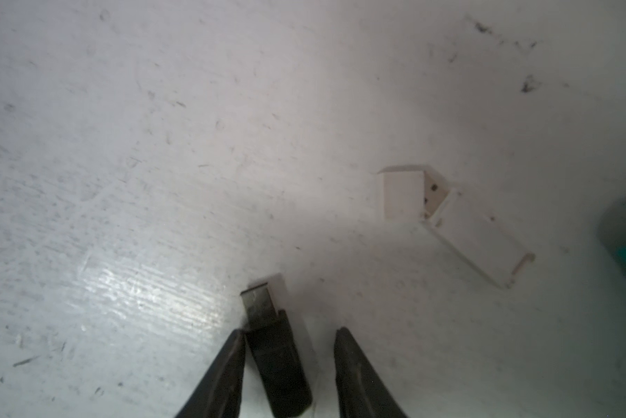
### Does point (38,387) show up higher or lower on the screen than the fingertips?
In the image, point (38,387) appears lower than the fingertips.

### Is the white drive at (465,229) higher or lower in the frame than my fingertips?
The white drive at (465,229) is higher in the frame.

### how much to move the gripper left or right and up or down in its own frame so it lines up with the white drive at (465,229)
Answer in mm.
It's 67mm to the right and 40mm up in the gripper's frame.

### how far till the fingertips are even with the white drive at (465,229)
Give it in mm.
15mm forward.

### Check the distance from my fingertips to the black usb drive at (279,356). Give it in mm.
About 7mm from the black usb drive at (279,356).

